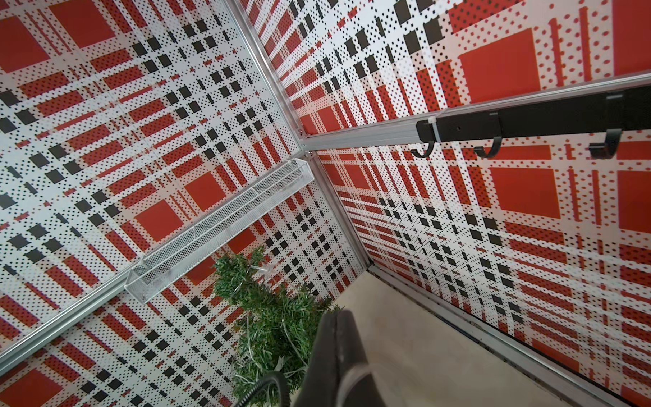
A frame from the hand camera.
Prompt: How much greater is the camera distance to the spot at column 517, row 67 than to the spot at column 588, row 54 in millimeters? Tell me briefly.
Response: Roughly 41 millimeters farther from the camera.

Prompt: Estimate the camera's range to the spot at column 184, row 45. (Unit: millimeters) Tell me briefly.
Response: 557 millimeters.

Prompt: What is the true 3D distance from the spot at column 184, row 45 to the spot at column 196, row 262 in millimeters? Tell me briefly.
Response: Close to 461 millimeters.

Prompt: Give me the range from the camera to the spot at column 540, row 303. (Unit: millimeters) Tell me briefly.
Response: Maybe 399 millimeters.

